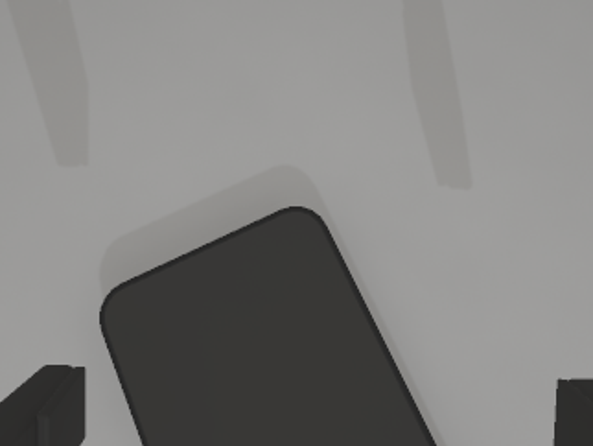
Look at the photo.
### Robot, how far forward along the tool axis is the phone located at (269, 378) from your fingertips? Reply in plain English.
The axial distance from the jaws to the phone located at (269, 378) is 0.030 meters.

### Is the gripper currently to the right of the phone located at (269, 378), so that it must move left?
yes

